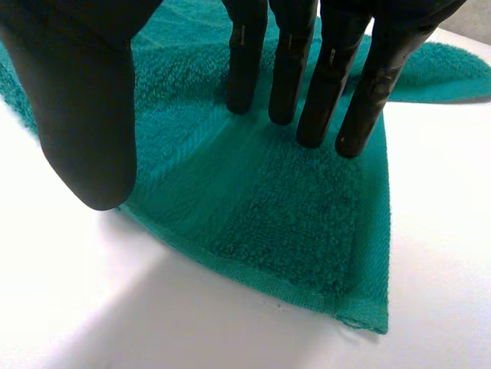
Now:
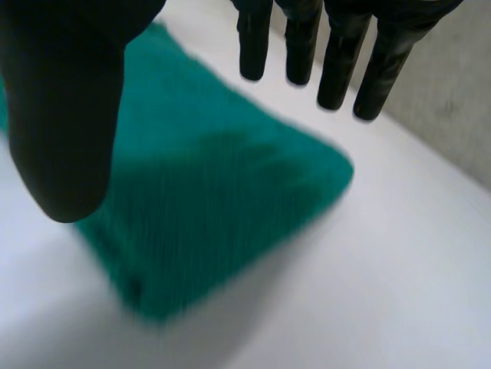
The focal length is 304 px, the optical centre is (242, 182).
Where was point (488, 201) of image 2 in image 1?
[469, 46]
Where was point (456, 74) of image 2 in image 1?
out of view
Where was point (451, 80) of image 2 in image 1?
out of view
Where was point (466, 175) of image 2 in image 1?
[445, 30]
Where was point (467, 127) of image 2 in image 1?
out of view
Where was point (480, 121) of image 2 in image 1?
out of view
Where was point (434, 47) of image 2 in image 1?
out of view
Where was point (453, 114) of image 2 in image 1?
out of view
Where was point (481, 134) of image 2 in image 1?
out of view
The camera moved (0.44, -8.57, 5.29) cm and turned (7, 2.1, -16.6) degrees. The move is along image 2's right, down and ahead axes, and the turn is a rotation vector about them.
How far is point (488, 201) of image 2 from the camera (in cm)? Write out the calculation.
Same point in image 1: (469, 46)
Lens distortion: small
Corrected for the turn = (469, 46) rotated by (-7, -2.1, 16.6) degrees = (468, 154)
Shift in y = 154 − 201 = -47 px
Pixels from centre = 154 − 182 = -28 px
Depth = (focal length × move down − pixels from centre × move ahead) / shift = (304 × (-8.57) − (-28) × 5.29) / (-47) = (-2605.28 − (-148.12)) / (-47) = -2457.16 / (-47) = 52.3 cm
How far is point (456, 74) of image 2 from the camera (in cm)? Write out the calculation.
Same point in image 1: out of view, so can't triangulate
Depth by eye ≈ 53.1 cm
